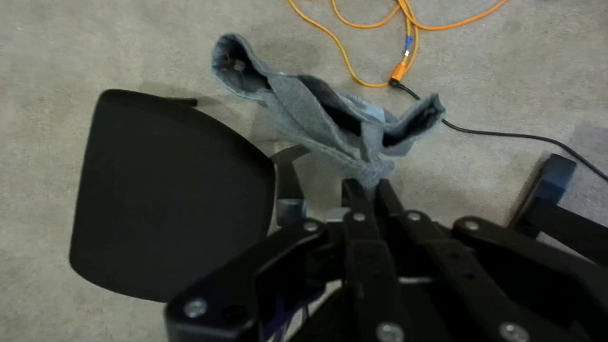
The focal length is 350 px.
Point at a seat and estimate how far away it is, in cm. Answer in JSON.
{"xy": [176, 191], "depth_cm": 75.5}
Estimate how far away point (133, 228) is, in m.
0.772
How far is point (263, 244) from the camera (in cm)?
11.0
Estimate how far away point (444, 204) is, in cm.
115.5
